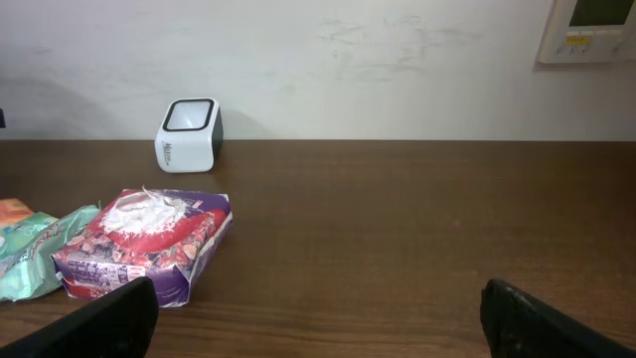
Measured from the fingertips, the pale green packet near (30, 279) is 0.319 m away.
